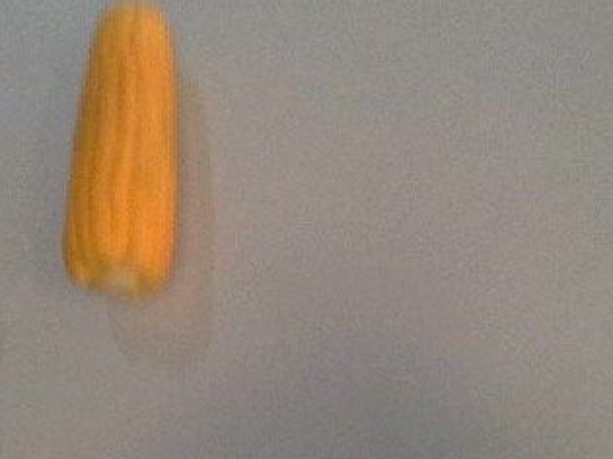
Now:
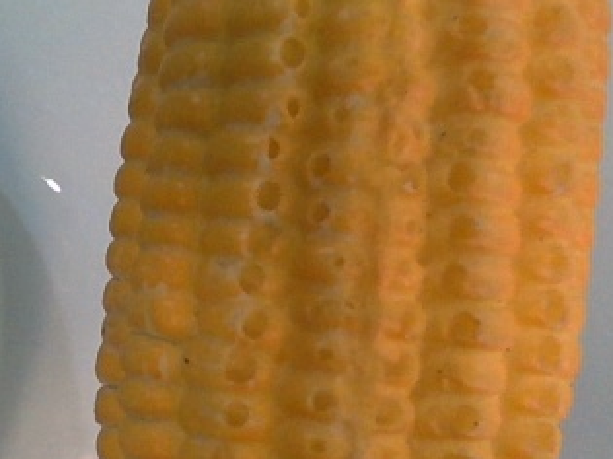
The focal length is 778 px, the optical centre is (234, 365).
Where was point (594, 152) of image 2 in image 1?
moved
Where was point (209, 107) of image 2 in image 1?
moved
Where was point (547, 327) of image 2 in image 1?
moved
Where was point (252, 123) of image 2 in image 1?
moved
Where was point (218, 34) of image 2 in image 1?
moved
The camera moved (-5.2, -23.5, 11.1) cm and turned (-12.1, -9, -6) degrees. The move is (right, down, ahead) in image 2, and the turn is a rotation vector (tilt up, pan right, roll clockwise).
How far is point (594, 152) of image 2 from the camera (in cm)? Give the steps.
Match in image 1: it moved, so can't triangulate
Depth by eye ≈ 6.7 cm
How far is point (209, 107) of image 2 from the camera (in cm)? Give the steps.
Match in image 1: it moved, so can't triangulate
Depth by eye ≈ 6.7 cm
